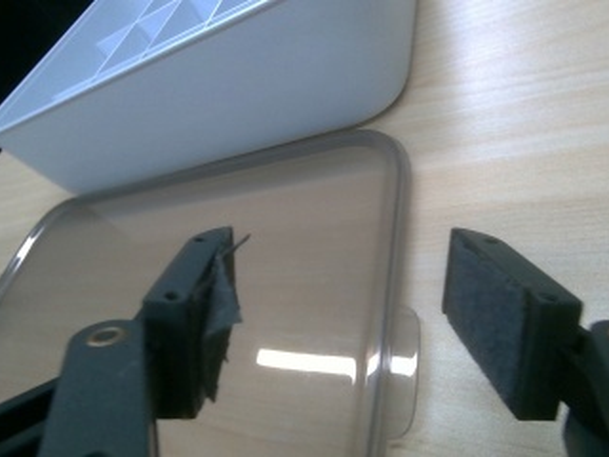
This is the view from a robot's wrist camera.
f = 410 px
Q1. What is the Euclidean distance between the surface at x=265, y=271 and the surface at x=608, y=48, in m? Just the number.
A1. 0.18

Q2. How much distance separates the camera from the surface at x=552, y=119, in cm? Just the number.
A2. 17

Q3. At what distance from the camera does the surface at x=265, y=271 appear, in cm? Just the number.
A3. 20

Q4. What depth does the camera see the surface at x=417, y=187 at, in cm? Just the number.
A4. 19

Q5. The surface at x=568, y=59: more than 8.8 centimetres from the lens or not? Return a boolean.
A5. true

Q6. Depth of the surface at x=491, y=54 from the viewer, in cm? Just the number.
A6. 21

